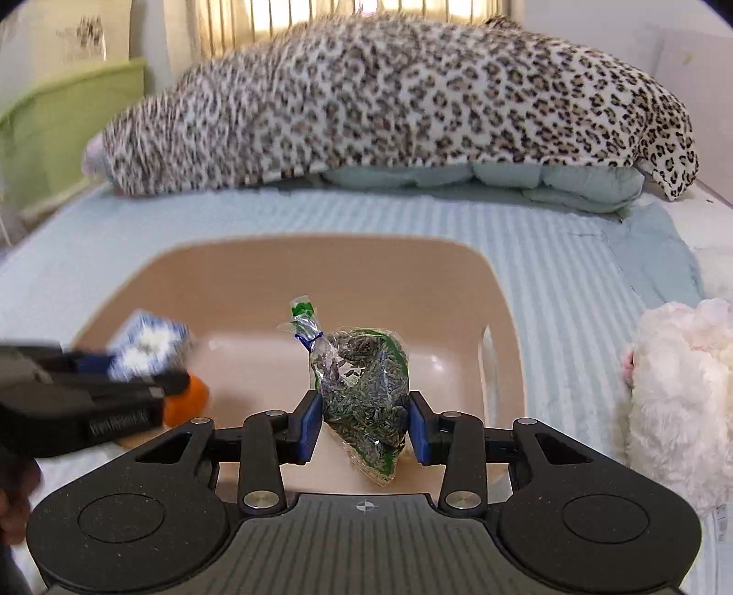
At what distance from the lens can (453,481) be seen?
6.5 centimetres

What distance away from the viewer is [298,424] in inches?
3.89

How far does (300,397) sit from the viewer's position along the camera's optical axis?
288mm

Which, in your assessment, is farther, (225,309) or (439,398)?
(225,309)

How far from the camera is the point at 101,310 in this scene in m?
0.217

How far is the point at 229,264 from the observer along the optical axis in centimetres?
29.4

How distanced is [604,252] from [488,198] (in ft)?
0.797

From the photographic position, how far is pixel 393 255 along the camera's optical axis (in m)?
0.268

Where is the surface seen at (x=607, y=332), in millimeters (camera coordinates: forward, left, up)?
(322, -278, -12)

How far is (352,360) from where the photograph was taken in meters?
0.131

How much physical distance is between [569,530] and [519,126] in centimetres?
61.5

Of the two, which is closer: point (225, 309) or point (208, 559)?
point (208, 559)

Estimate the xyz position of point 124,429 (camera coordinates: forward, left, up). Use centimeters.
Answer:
(12.2, 10.9, -4.9)

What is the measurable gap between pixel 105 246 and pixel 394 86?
0.624m

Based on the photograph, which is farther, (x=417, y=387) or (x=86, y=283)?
(x=86, y=283)

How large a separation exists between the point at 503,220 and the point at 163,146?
0.754 m

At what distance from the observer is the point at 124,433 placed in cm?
12.2

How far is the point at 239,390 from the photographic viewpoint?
0.296 meters

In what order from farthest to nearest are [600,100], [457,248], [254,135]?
[254,135] → [600,100] → [457,248]

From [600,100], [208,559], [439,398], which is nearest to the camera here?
[208,559]

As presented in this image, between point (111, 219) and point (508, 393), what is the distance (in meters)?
0.889

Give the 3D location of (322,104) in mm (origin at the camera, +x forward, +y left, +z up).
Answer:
(519, 75, 388)

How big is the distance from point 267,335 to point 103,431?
22.7cm
